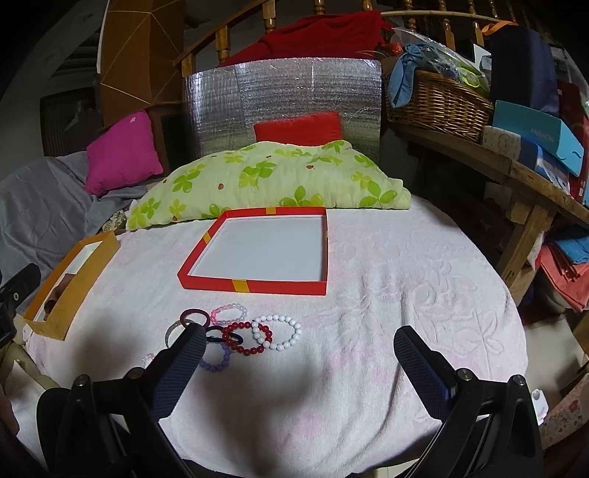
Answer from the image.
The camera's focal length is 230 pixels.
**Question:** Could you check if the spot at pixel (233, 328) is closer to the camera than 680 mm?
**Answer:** yes

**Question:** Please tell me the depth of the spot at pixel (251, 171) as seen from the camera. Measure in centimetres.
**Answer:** roughly 61 cm

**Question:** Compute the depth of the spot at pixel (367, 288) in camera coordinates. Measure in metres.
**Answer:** roughly 0.37 m

